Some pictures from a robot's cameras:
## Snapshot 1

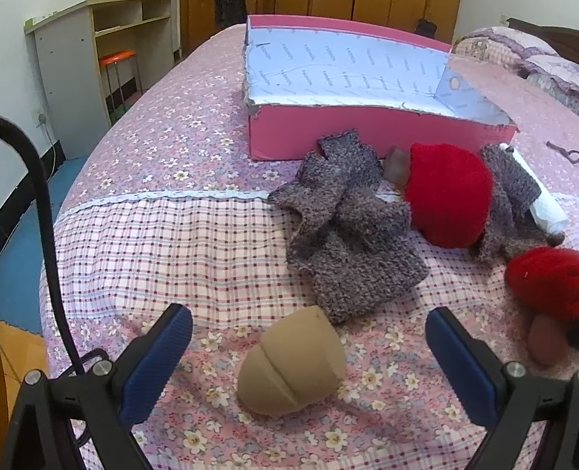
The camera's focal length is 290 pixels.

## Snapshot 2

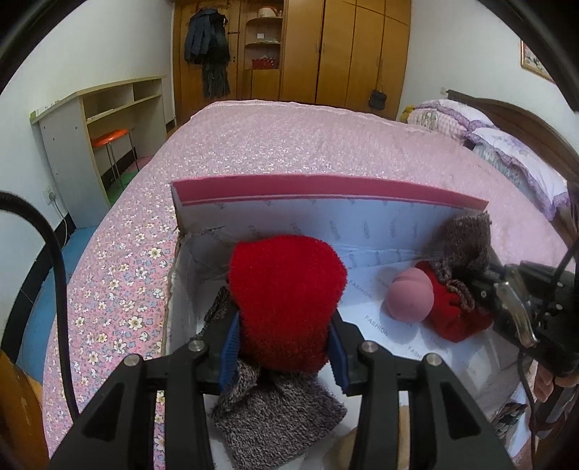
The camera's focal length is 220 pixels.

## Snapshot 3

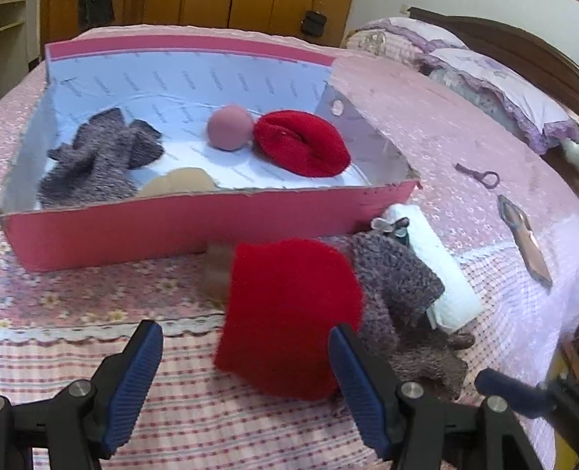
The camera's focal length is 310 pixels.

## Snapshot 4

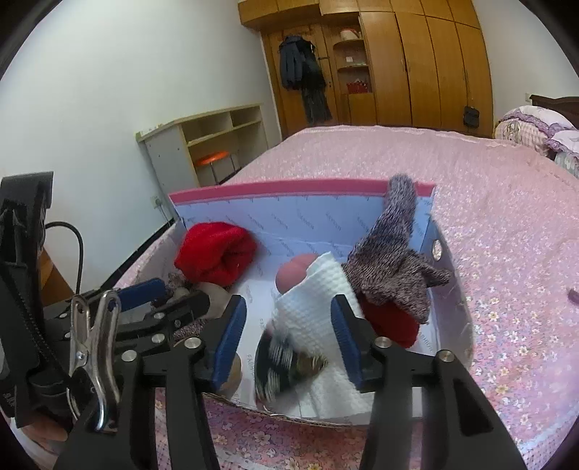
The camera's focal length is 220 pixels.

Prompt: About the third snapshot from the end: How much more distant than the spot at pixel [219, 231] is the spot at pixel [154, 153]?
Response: approx. 1511 millimetres

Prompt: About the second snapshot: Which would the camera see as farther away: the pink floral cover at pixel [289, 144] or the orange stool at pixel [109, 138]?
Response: the orange stool

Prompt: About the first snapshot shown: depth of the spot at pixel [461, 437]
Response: approx. 100 millimetres

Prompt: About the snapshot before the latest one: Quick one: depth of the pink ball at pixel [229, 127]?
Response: approx. 235 millimetres

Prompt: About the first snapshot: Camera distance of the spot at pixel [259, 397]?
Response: approx. 112 millimetres

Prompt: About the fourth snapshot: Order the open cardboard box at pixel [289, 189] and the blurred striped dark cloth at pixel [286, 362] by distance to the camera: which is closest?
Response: the blurred striped dark cloth

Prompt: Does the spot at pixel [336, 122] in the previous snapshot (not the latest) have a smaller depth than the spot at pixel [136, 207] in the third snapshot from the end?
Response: no

